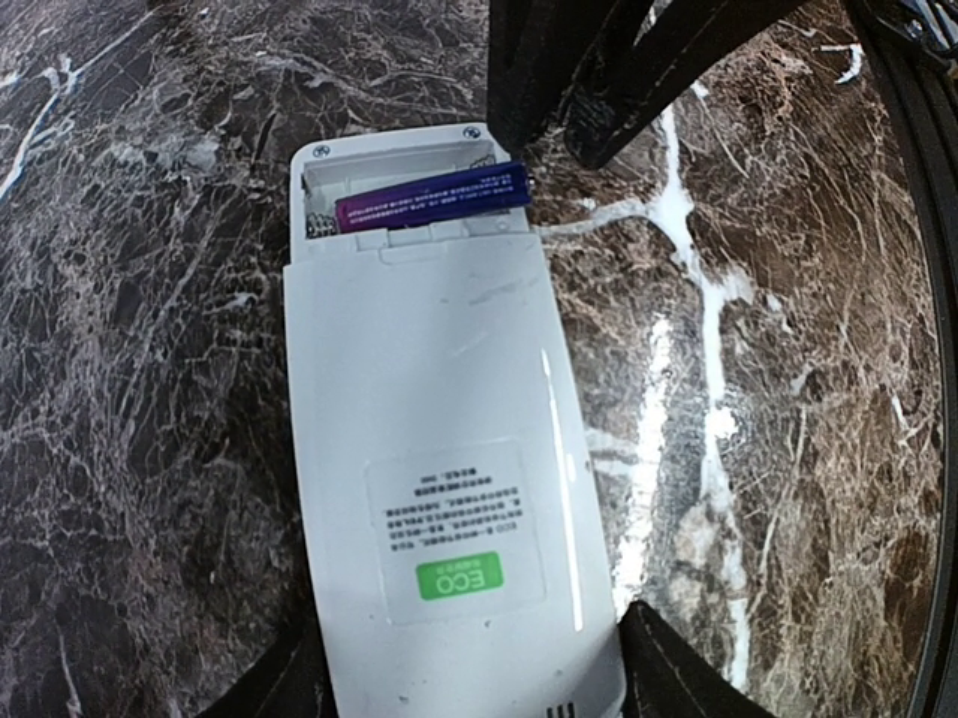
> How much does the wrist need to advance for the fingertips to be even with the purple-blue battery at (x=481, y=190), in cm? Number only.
4.5
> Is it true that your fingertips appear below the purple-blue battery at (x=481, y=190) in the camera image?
yes
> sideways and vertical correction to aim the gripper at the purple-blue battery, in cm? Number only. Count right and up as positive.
(0.0, 7.8)
